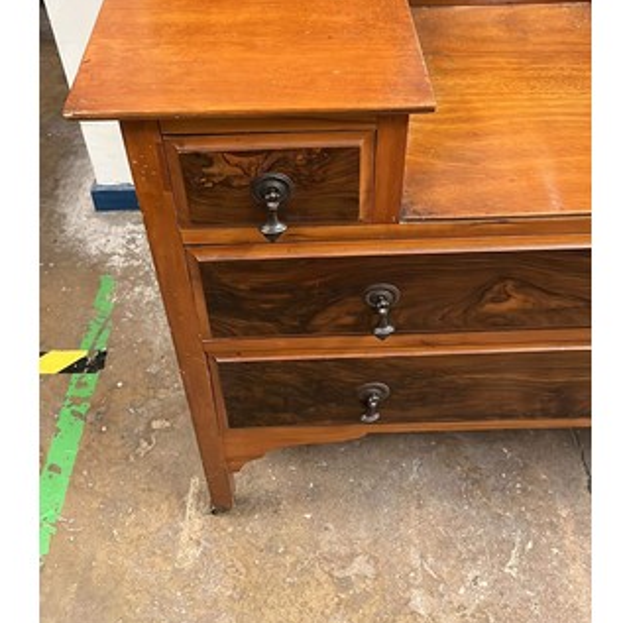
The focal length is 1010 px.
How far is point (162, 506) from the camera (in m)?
1.56
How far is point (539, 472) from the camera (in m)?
1.60
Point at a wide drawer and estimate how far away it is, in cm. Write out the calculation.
Pixel: (407, 280)
Edge pixels: (203, 295), (588, 287)
Apparent size = √((588 - 203)² + (295 - 287)²) = 385 px
Real size ≈ 46.8 cm
Distance = focal length × real size / apparent size = 1010 × 46.8 / 385 = 122.8 cm
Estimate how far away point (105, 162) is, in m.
2.01
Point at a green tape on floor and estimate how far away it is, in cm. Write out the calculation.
Pixel: (71, 421)
Edge pixels: (40, 559), (109, 276)
Apparent size = √((109 - 40)² + (559 - 276)²) = 291 px
Real size ≈ 48.1 cm
Distance = focal length × real size / apparent size = 1010 × 48.1 / 291 = 166.9 cm
